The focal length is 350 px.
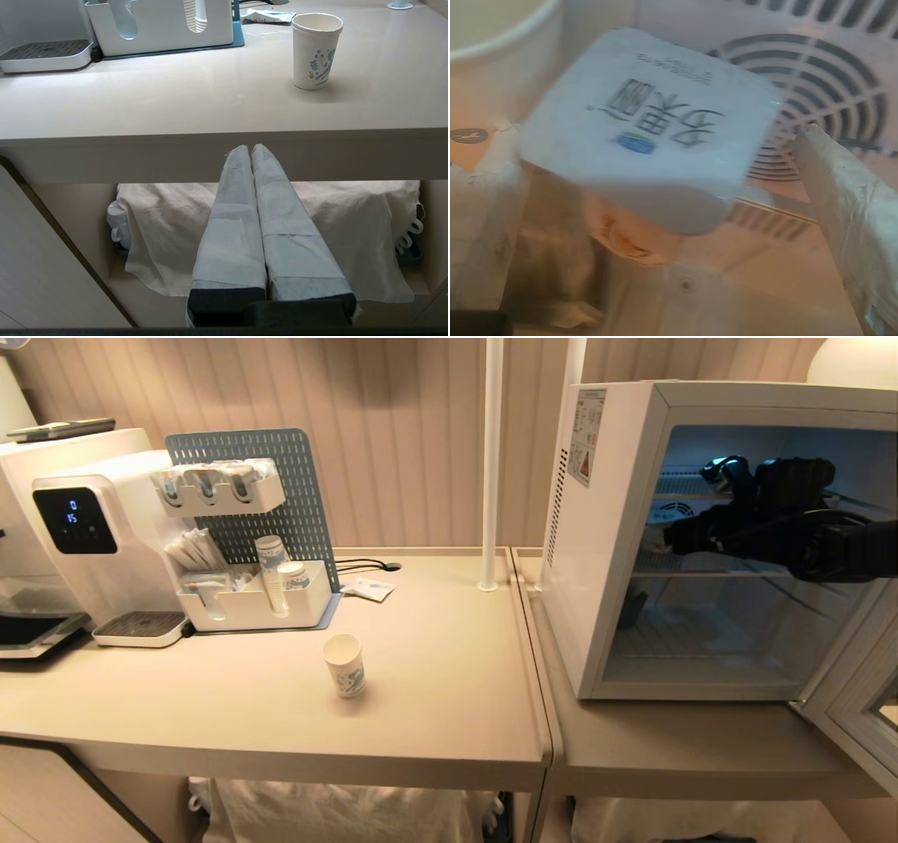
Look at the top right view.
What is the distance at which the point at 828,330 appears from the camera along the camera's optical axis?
0.280 m

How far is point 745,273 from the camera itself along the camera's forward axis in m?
0.278

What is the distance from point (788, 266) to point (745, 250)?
3.1 centimetres

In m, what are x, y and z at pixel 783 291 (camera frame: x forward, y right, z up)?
(0.281, 0.083, -0.094)

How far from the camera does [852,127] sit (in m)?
0.149

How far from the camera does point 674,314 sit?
27.2 cm

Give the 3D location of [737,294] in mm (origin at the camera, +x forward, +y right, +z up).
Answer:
(285, 49, -100)

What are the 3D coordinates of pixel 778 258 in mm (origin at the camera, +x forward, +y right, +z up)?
(249, 70, -61)

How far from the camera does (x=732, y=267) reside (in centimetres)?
27.7

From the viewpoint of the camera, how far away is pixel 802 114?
0.490 feet

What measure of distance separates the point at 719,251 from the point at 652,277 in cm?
6.1

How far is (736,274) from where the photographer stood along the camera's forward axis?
0.931 feet

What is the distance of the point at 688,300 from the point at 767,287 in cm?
6.2

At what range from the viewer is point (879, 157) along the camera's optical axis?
15.6 cm

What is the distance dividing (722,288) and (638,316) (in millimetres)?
70

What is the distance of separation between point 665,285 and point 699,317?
34 mm

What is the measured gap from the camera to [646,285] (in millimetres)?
282
